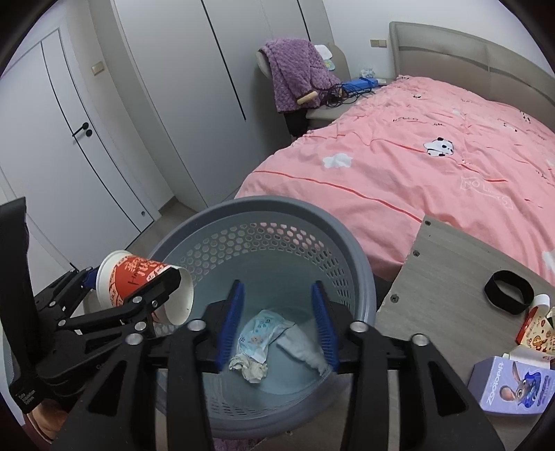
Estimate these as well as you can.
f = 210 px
**So how far away from us is the purple blanket at (298, 69) in this picture?
A. 0.889 metres B. 0.473 metres C. 0.252 metres D. 0.134 metres**
A

**Can you tell if the crumpled tissue at (251, 369) is closer to the camera than the pink bed at (416, 156)?
A. Yes B. No**
A

**Let me know the depth of the wooden tabletop at (443, 277).
A. 0.043 metres B. 0.158 metres C. 0.083 metres**
B

**The light blue wrapper at (260, 333) vs the spot at (199, 309): is the first one nearer the camera?
A. No B. Yes**
A

**What's the spatial distance between the light blue wrapper at (260, 333) and the purple blanket at (298, 69)?
A. 3.409 metres B. 0.695 metres C. 2.007 metres D. 1.181 metres**
D

**I want to know how far the spot at (375, 244) is from the camera.
A. 0.710 metres B. 0.479 metres C. 0.218 metres D. 0.323 metres**
D

**If I'm looking through this camera, how far away is the white wad at (305, 350)?
A. 0.178 metres B. 0.633 metres C. 0.335 metres**
C

**Pick the nearer of the spot at (187, 297) and the spot at (113, 169).
A. the spot at (187, 297) B. the spot at (113, 169)**
A

